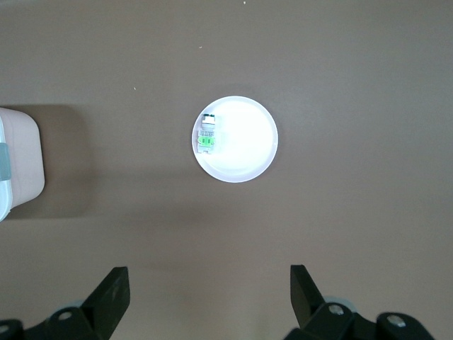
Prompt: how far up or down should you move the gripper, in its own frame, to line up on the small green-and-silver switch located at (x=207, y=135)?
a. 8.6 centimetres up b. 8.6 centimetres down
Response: a

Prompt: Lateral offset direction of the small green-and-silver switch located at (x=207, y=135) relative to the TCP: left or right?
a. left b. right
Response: a

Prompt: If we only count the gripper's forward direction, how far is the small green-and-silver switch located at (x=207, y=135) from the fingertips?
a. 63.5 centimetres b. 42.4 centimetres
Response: b

